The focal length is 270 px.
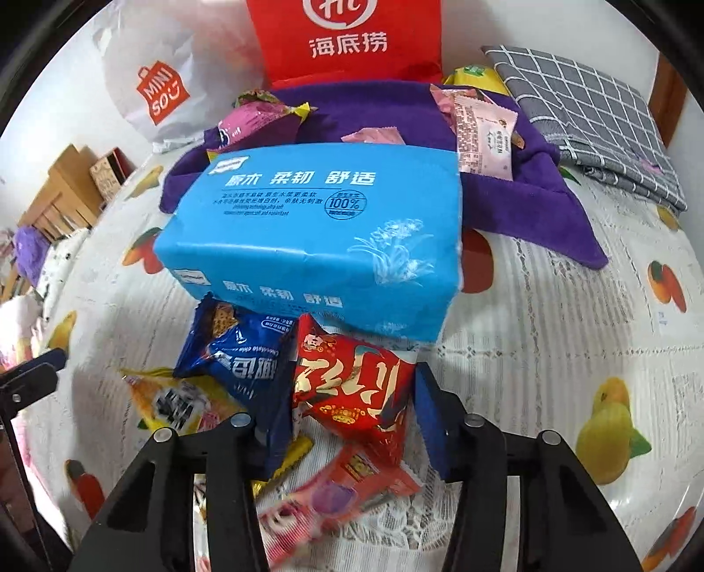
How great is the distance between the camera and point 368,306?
0.110 metres

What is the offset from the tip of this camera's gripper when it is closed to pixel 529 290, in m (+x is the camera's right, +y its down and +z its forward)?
(0.101, -0.042, 0.009)

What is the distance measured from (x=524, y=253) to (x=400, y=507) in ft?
0.531

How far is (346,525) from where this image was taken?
9.0 centimetres

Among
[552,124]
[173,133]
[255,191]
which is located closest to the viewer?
[255,191]

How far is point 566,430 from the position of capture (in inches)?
3.84

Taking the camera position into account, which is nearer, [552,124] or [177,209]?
[177,209]

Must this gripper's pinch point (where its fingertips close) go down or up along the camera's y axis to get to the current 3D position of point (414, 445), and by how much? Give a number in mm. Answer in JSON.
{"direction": "down", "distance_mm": 30}

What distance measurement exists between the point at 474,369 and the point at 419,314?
0.153ft

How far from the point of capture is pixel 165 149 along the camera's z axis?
1.033 feet

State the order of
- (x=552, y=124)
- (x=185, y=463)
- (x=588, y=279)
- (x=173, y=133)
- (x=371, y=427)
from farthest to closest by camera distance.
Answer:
(x=173, y=133) → (x=552, y=124) → (x=588, y=279) → (x=371, y=427) → (x=185, y=463)

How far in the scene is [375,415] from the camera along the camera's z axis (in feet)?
0.306

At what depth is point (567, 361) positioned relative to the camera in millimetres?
115

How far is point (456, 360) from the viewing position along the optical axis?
12.6 cm

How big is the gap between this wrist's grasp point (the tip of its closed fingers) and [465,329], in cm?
5.9

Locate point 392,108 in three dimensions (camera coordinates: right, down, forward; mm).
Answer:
(40, -222, 257)

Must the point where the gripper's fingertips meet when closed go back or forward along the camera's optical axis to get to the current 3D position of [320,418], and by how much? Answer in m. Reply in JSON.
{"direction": "back", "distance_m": 0.035}

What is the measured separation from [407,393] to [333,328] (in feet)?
0.163

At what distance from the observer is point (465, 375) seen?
122 millimetres

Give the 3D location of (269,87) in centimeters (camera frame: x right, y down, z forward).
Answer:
(-12.7, -30.3, 28.4)

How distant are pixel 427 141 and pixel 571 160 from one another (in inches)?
5.86

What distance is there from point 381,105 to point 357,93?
35 millimetres

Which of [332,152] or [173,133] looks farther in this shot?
[173,133]

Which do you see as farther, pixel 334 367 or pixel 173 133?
pixel 173 133

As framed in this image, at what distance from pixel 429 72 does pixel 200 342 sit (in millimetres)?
357

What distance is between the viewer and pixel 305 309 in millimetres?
127

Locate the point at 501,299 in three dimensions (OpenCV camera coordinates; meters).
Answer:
(0.081, 0.000, 0.138)
